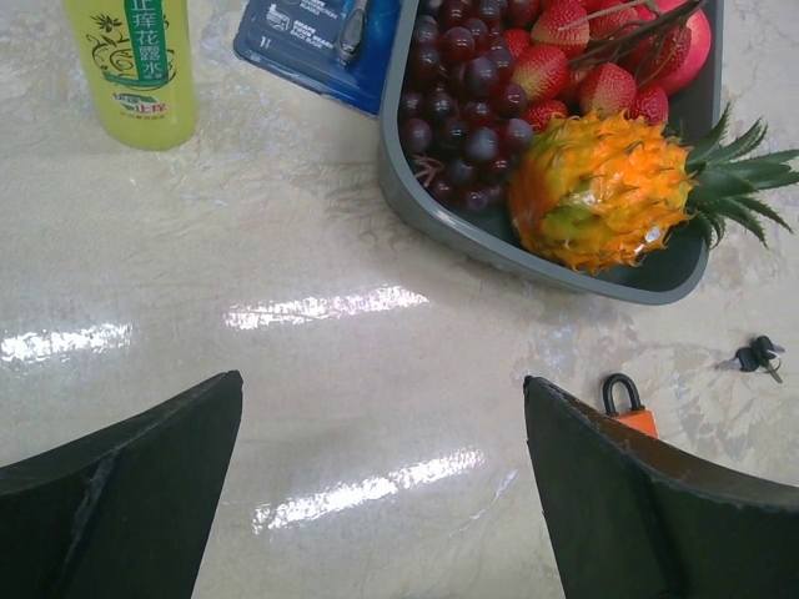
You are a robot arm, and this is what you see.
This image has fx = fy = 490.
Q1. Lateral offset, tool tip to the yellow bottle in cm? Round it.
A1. Left: 10 cm.

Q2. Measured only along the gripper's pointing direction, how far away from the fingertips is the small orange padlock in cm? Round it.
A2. ~9 cm.

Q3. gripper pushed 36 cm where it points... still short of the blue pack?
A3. No.

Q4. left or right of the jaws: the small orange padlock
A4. Right.

